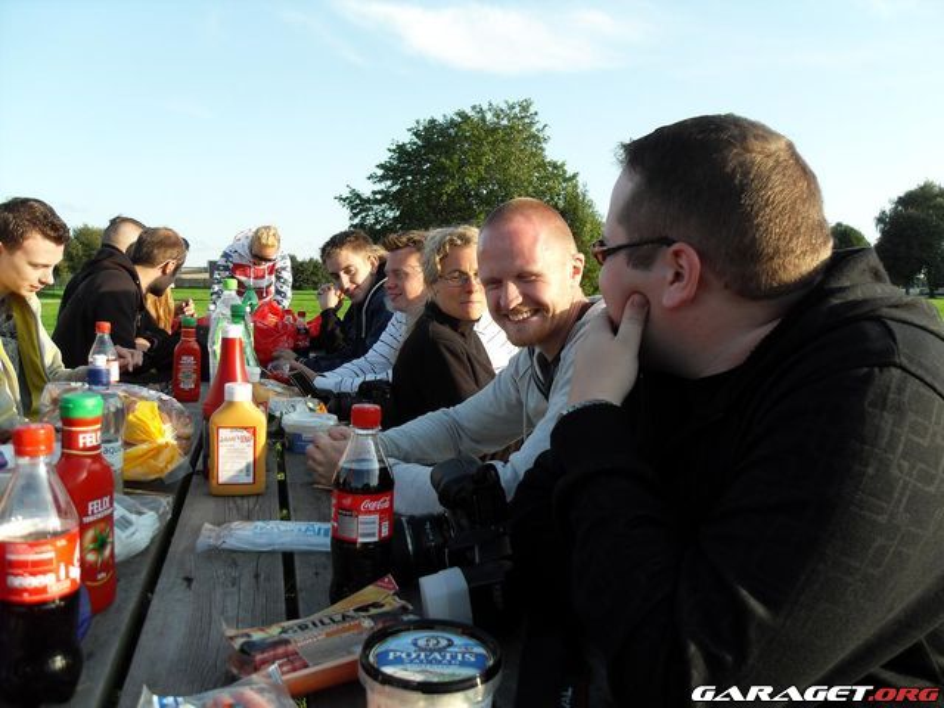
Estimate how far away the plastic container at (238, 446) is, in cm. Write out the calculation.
Endpoints: (238, 382), (238, 496)
Physical span ≈ 19.1 cm
Span in the image = 496 - 382 = 114 px
Focal length ≈ 760 px
Depth = focal length · physical span / span in the image = 760 · 19.1 / 114 = 127.3 cm
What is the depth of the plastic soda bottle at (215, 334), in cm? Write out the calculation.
Endpoints: (230, 277), (211, 380)
Physical span ≈ 25.6 cm
Span in the image = √((230 - 211)² + (380 - 277)²) = 105 px
Depth = focal length · physical span / span in the image = 760 · 25.6 / 105 = 185.3 cm
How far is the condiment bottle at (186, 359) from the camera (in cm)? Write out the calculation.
Endpoints: (187, 316), (186, 403)
Physical span ≈ 25.5 cm
Span in the image = √((187 - 186)² + (403 - 316)²) = 87 px
Depth = focal length · physical span / span in the image = 760 · 25.5 / 87 = 222.8 cm
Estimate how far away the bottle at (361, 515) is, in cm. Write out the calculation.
Endpoints: (365, 403), (358, 591)
Physical span ≈ 19.9 cm
Span in the image = √((365 - 358)² + (591 - 403)²) = 188 px
Depth = focal length · physical span / span in the image = 760 · 19.9 / 188 = 80.4 cm
